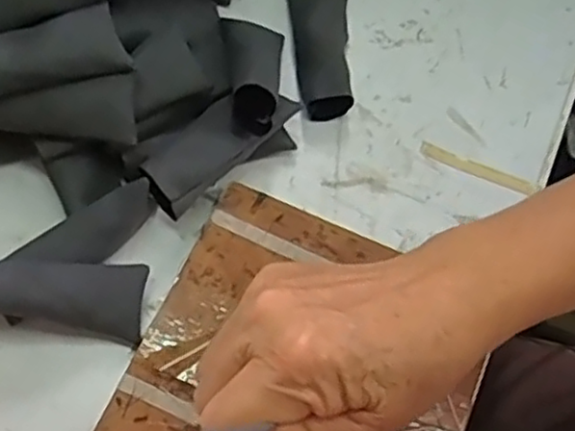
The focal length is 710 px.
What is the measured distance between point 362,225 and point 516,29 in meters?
0.188

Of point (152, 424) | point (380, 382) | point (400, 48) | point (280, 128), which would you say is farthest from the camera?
point (400, 48)

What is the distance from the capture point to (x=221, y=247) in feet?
1.353

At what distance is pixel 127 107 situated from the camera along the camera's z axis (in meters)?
0.399

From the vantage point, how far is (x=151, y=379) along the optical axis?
1.243 feet

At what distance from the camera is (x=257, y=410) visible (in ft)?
0.705

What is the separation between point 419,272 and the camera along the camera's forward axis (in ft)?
0.837

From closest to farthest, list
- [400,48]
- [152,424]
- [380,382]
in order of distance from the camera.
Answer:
1. [380,382]
2. [152,424]
3. [400,48]

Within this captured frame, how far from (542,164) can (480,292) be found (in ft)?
0.772

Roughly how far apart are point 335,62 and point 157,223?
0.503ft

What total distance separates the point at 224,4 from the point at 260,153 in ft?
0.392

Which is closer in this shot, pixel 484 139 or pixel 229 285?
pixel 229 285

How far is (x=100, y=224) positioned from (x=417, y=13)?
26.6 centimetres

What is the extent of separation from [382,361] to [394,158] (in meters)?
0.247

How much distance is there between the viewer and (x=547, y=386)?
446 millimetres

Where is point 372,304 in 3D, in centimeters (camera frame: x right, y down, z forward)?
(2.8, 3.0, 23.6)

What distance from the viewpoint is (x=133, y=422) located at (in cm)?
37.0

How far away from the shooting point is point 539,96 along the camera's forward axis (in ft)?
1.554

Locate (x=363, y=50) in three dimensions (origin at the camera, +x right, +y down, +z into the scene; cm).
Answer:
(5.2, -11.3, 48.5)

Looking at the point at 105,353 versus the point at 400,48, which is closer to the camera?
the point at 105,353

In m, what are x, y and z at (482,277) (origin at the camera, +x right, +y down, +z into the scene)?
(0.070, 0.022, 0.253)

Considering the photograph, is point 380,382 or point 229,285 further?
point 229,285

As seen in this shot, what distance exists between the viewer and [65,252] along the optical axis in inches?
15.29
